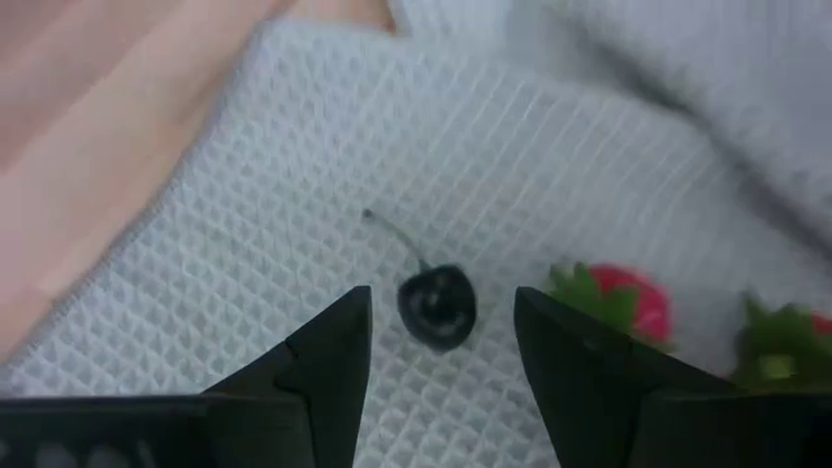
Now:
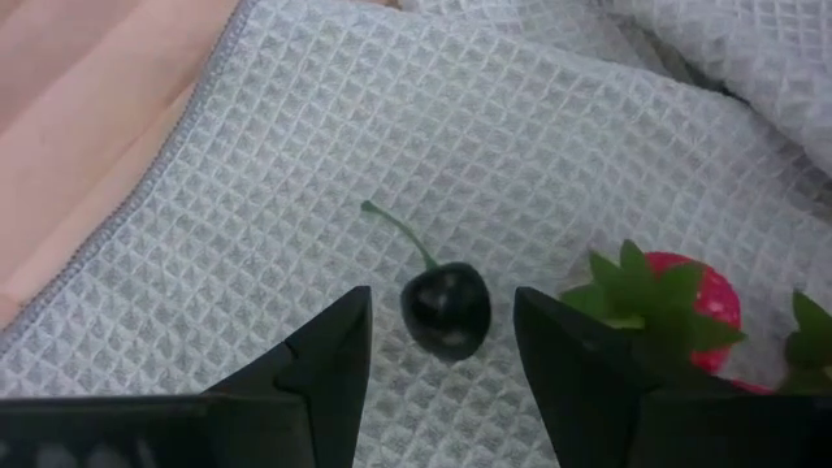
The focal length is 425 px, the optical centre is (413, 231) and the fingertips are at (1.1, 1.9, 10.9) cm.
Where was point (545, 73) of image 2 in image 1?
[528, 96]
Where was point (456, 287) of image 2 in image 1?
[447, 287]
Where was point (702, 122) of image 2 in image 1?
[666, 142]
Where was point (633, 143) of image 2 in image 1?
[605, 162]
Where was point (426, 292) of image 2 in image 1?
[419, 291]
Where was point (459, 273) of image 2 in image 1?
[449, 274]
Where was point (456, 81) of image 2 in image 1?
[449, 102]
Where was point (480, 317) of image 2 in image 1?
[467, 313]
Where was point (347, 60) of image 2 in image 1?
[350, 82]
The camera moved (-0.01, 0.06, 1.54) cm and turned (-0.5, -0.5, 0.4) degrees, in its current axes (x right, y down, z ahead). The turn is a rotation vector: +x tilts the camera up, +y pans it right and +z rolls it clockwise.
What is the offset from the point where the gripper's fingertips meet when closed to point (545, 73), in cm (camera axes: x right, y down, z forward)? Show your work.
Match in image 1: (528, 96)
Lens distortion: small
Without the rotation = (528, 96) rotated by (0.5, 0.5, -0.4) degrees = (531, 91)
Parallax in y = 91 - 73 = 18 px
Pixels from centre = 91 - 231 = -140 px
Depth = (focal length * move down - pixels from centre * move ahead) / parallax = (425 * 0.06 - (-140) * 1.54) / 18 = (25.5 - (-215.6)) / 18 = 241.1 / 18 = 13.4 cm
Right of the camera = (x - centre x) * depth / focal length = (545 - 413) * 13.4 / 425 = 4.2 cm
Down from the camera = (y - centre y) * depth / focal length = (73 - 231) * 13.4 / 425 = -5.0 cm
Offset = (right, down, depth) - fingertips = (4.2, -5.0, 13.4) - (1.1, 1.9, 10.9) = (3.1, -6.9, 2.5) cm
Between the fingers? no
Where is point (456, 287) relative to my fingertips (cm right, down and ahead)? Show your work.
Match in image 1: (447, 287)
Lens distortion: small
Without the rotation = (447, 287) rotated by (0.5, 0.5, -0.4) degrees = (451, 283)
Parallax in x = 451 - 456 = -5 px, too small to triangulate
Depth by eye ~ 11.3 cm
Right of the camera = (x - centre x) * depth / focal length = (456 - 413) * 11.3 / 425 = 1.1 cm
Down from the camera = (y - centre y) * depth / focal length = (287 - 231) * 11.3 / 425 = 1.5 cm
Offset = (right, down, depth) - fingertips = (1.1, 1.5, 11.3) - (1.1, 1.9, 10.9) = (0.0, -0.4, 0.4) cm
Between the fingers? yes
